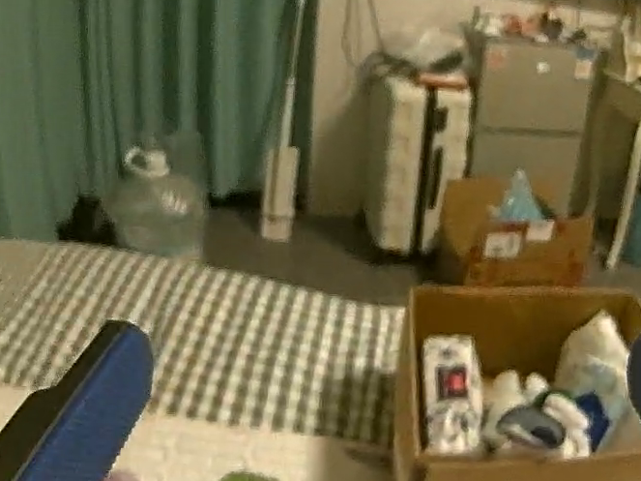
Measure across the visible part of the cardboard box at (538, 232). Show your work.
True size ≈ 47.8 cm
Opposite edges: (441, 232), (593, 232)
Size in the image = 593 - 441 = 152 px
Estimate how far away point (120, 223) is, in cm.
161.7
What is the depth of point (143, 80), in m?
2.162
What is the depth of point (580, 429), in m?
0.396
